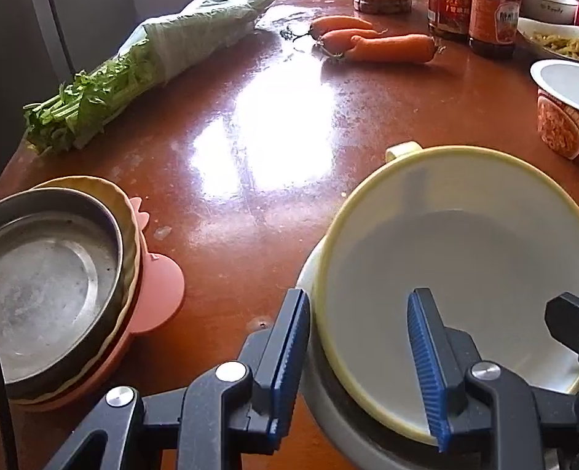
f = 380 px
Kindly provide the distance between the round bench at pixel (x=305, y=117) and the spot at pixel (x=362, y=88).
~7.6cm
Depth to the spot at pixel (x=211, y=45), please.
About 43.5cm from the camera.
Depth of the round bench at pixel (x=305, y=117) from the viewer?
About 31.8cm.
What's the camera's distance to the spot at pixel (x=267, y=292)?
Roughly 20.3cm from the viewpoint.
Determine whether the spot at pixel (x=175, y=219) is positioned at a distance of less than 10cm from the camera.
No.
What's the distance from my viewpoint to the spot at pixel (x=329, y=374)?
I'd estimate 12.3cm.
